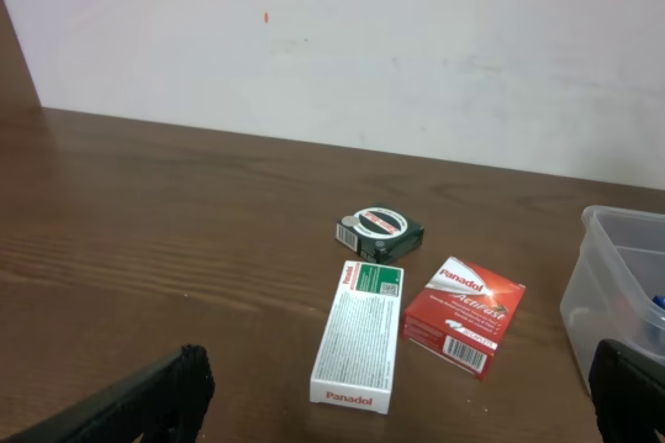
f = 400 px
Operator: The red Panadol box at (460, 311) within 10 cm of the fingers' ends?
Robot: No
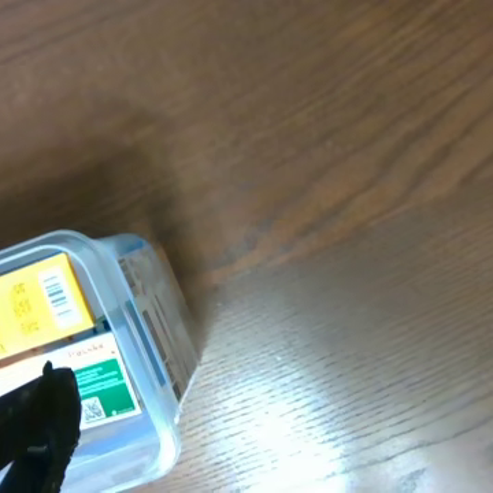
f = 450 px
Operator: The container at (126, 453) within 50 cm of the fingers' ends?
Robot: Yes
